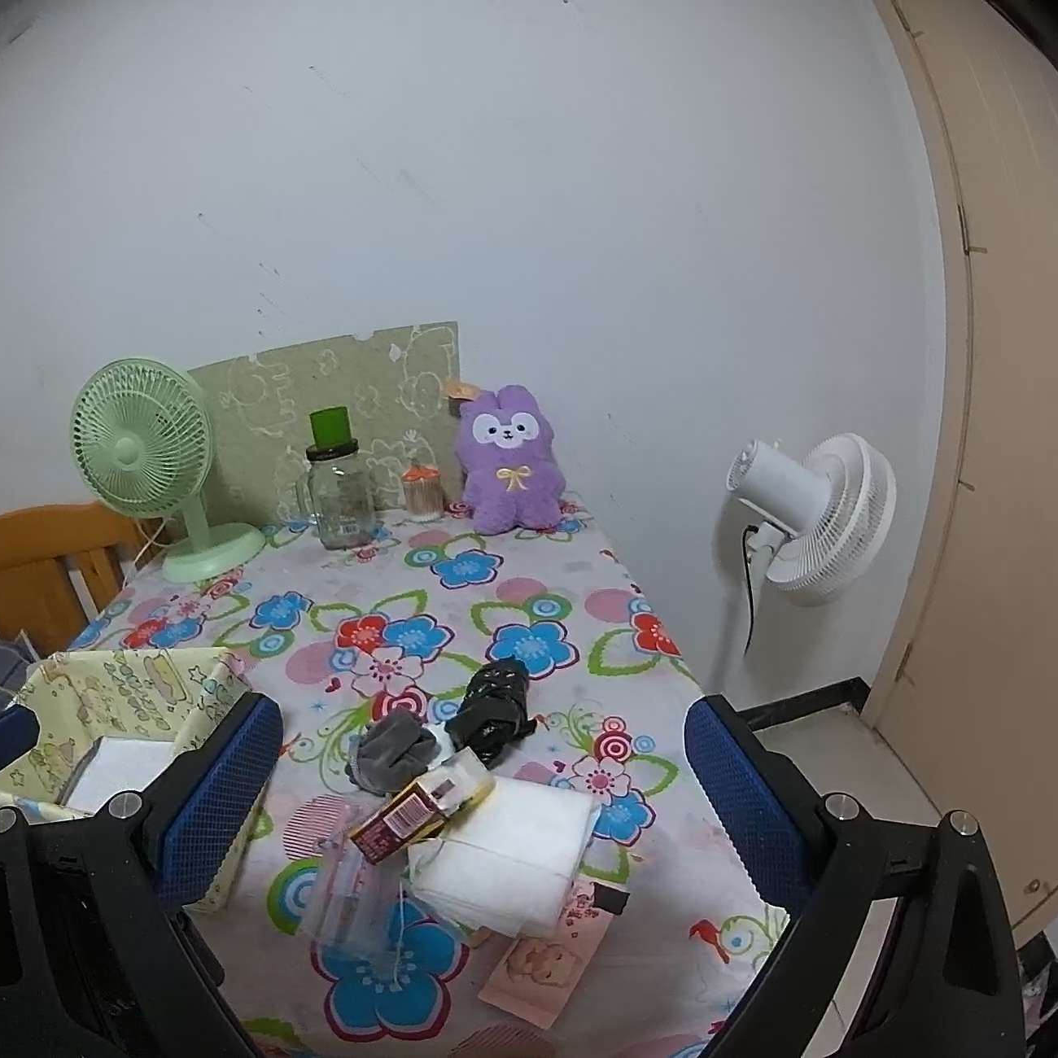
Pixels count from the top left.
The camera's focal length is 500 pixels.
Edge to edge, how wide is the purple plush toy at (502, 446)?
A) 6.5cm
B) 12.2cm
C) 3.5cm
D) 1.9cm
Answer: B
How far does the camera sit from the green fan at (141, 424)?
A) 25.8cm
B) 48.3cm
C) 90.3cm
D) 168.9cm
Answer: B
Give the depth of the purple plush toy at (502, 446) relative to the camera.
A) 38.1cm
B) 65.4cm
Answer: B
